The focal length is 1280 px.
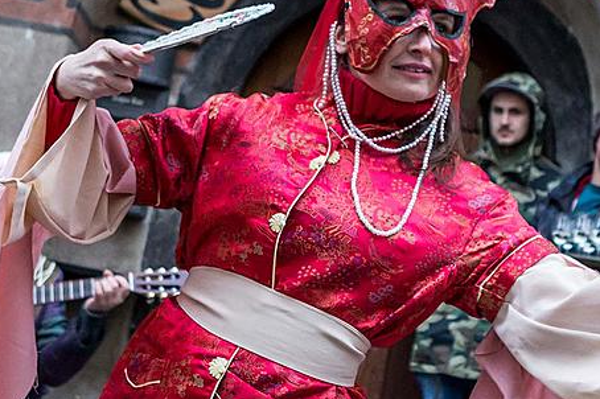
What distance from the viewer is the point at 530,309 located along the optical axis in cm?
244

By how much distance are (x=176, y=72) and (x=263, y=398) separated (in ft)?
12.9

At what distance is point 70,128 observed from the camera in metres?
2.41

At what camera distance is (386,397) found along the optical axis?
613cm

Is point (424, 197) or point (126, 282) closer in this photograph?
point (424, 197)

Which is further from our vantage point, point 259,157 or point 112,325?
point 112,325

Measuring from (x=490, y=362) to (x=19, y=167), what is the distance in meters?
1.02

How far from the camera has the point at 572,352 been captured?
240 cm

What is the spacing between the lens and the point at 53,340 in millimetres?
4768

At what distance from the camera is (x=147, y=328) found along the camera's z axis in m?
2.55

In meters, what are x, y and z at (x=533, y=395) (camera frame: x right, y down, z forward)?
(0.48, 0.41, 2.64)

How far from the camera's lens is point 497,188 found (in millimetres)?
2656

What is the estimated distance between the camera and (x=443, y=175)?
2581 mm

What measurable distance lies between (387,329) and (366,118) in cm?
43

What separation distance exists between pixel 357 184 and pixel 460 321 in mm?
2543

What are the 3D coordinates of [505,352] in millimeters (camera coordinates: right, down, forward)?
(418, 311, 2591)

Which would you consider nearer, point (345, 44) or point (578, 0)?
point (345, 44)

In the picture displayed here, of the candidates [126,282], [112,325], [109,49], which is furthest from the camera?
[112,325]

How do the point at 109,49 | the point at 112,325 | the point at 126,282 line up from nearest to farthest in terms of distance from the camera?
the point at 109,49 → the point at 126,282 → the point at 112,325

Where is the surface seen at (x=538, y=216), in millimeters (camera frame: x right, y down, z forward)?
(919, 64, 4897)

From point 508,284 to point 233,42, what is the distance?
3.82 meters

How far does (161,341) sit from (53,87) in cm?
53

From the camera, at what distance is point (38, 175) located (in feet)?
7.99
